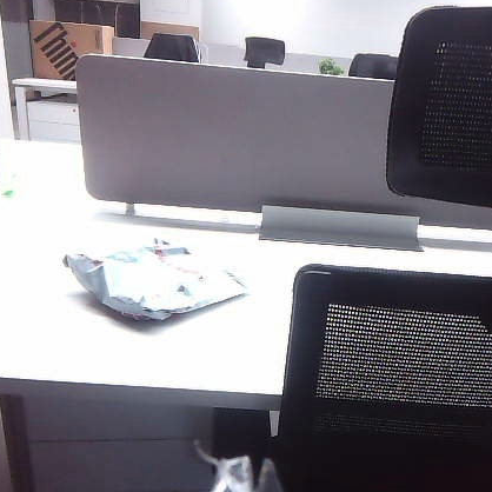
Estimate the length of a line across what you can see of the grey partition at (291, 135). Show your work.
True span ≈ 29.3 cm
Endpoints: (287, 204), (296, 73)
Apparent span = sqrt((296 - 287)^2 + (204 - 73)^2) = 131 px
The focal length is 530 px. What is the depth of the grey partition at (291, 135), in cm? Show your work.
Depth = focal length * true span / apparent span = 530 * 29.3 / 131 = 118.5 cm
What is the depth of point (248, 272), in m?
1.016
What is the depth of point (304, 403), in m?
0.525
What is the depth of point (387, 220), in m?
1.248
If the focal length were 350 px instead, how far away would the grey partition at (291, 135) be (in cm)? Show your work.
Depth = focal length * true span / apparent span = 350 * 29.3 / 131 = 78.3 cm
